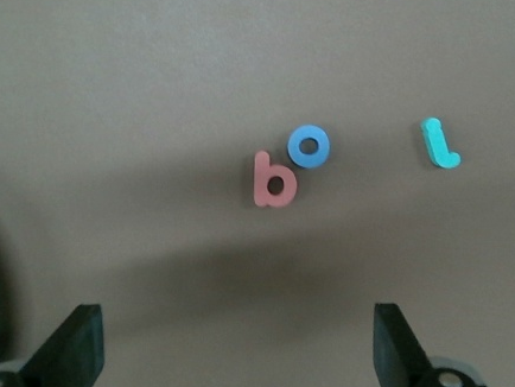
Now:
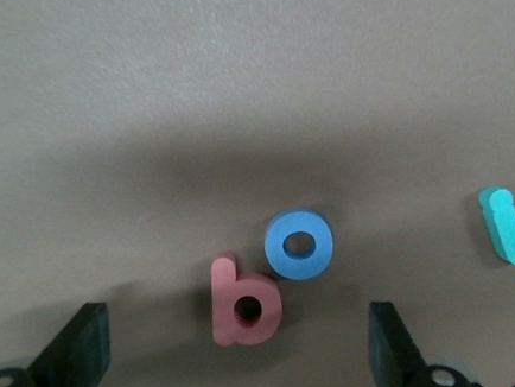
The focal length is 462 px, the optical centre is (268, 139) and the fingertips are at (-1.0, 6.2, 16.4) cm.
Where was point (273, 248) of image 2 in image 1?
[293, 147]
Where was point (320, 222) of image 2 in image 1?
[322, 132]
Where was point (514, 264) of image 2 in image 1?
[440, 165]
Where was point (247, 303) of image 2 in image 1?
[275, 180]
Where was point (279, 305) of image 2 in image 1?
[295, 183]
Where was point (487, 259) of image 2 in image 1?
[424, 163]
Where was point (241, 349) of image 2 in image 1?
[271, 209]
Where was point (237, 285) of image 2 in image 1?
[270, 169]
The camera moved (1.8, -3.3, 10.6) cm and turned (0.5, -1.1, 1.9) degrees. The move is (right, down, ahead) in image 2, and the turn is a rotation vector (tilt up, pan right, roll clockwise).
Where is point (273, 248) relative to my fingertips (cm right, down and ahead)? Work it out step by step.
In image 1: (293, 147)
Lens distortion: small
Corrected for the turn = (293, 147) rotated by (-0.5, 1.1, -1.9) degrees = (302, 150)
Parallax in y = 150 − 248 = -98 px
Pixels from centre = 150 − 139 = 11 px
Depth = (focal length × move down − pixels from centre × move ahead) / parallax = (462 × (-3.3) − 11 × 10.6) / (-98) = (-1524.6 − 116.6) / (-98) = -1641.2 / (-98) = 16.7 cm
Right of the camera = (x − centre x) × depth / focal length = (273 − 268) × 16.7 / 462 = 0.2 cm
Down from the camera = (y − centre y) × depth / focal length = (248 − 139) × 16.7 / 462 = 3.9 cm
From the fingertips = (right, down, depth) − fingertips = (0.2, 3.9, 16.7) − (-1.0, 6.2, 16.4) = (1.2, -2.3, 0.3) cm
Would closing now pinch that exact spot? no
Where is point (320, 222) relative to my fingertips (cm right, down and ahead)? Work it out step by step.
In image 1: (322, 132)
Lens distortion: small
Corrected for the turn = (322, 132) rotated by (-0.5, 1.1, -1.9) degrees = (331, 134)
Parallax in y = 134 − 222 = -88 px
Pixels from centre = 134 − 139 = -5 px
Depth = (focal length × move down − pixels from centre × move ahead) / parallax = (462 × (-3.3) − (-5) × 10.6) / (-88) = (-1524.6 − (-53)) / (-88) = -1471.6 / (-88) = 16.7 cm
Right of the camera = (x − centre x) × depth / focal length = (320 − 268) × 16.7 / 462 = 1.9 cm
Down from the camera = (y − centre y) × depth / focal length = (222 − 139) × 16.7 / 462 = 3.0 cm
From the fingertips = (right, down, depth) − fingertips = (1.9, 3.0, 16.7) − (-1.0, 6.2, 16.4) = (2.9, -3.2, 0.3) cm
Would closing now pinch that exact spot? no
